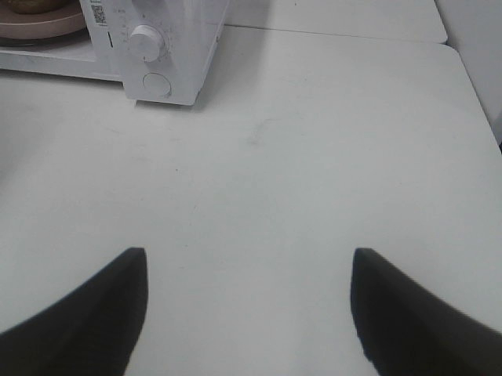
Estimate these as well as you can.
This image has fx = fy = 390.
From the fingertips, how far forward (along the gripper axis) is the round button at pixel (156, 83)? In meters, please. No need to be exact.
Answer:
0.41
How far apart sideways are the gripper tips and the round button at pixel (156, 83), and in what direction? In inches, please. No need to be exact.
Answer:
left 4
